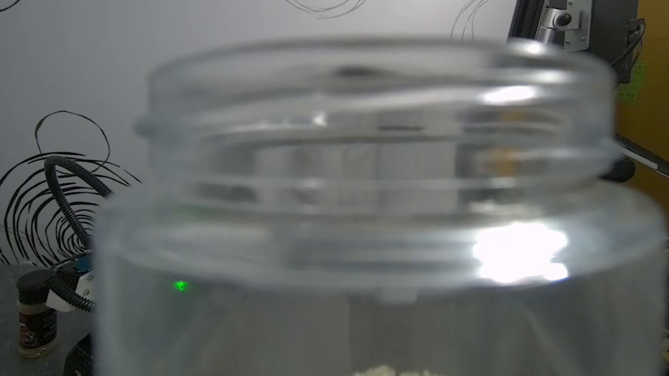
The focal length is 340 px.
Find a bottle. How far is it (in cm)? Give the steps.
Pixel: (36, 317)
Edge pixels: (35, 271), (38, 357)
Size in pixels = √((38 − 35)² + (357 − 271)²) = 86 px
Real size ≈ 11.4 cm
Distance from the camera = focal length × real size ÷ size in pixels = 340 × 11.4 ÷ 86 = 45.1 cm
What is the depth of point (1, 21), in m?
0.577
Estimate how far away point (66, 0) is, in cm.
58.4
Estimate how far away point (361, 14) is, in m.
0.659
